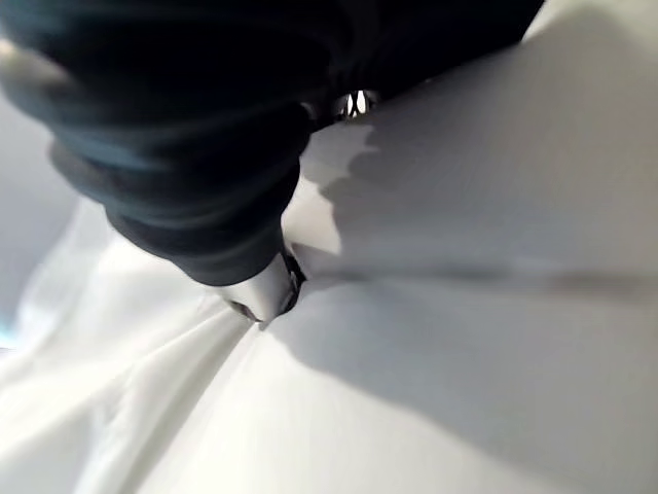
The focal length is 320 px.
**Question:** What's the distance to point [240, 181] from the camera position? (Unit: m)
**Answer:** It's roughly 0.070 m from the lens.

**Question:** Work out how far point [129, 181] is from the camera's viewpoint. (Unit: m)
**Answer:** Looks like 0.064 m.

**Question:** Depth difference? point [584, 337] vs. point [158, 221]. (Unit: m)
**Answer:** Point [584, 337] sits 0.040 m further back.

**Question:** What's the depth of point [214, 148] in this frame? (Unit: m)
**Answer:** The camera is 0.063 m from point [214, 148].

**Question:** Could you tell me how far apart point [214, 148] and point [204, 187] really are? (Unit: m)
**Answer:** It's about 0.008 m.

